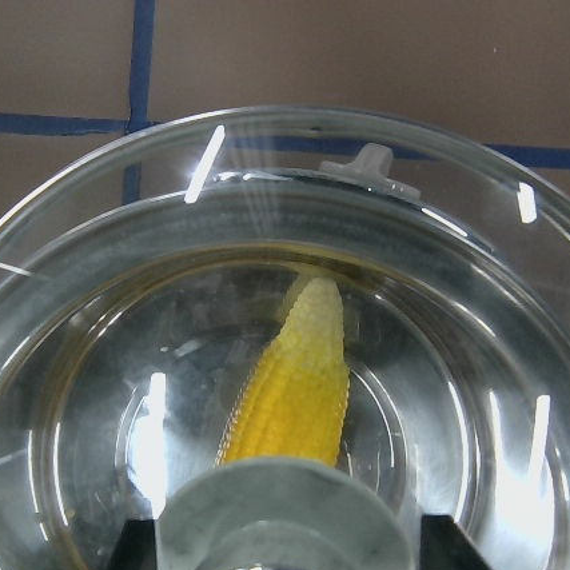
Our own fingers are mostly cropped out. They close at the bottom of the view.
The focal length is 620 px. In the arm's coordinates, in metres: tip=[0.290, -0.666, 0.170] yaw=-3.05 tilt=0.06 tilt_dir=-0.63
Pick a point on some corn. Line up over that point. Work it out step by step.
Corn: pixel (291, 389)
Spot straight below the gripper: (287, 548)
Offset right in the picture ≈ 0.005 m
Offset up in the picture ≈ 0.028 m
Picture right, in the arm's axes = (cos(yaw), sin(yaw)) = (cos(-3.05), sin(-3.05)) = (-0.996, -0.091)
Picture up, in the arm's axes = (-sin(yaw), cos(yaw)) = (0.091, -0.996)
Move = offset right × picture right + offset up × picture up = 0.005 × (-0.996, -0.091) + 0.028 × (0.091, -0.996) = (-0.002, -0.028) m
New position = tip + move = (0.290, -0.666) + (-0.002, -0.028) = (0.288, -0.694) m
Distance to move = √((-0.002)² + (-0.028)²) = 0.028 m
Lined up to begin with (within 0.02 m)? 0.028 ≥ 0.02, so no
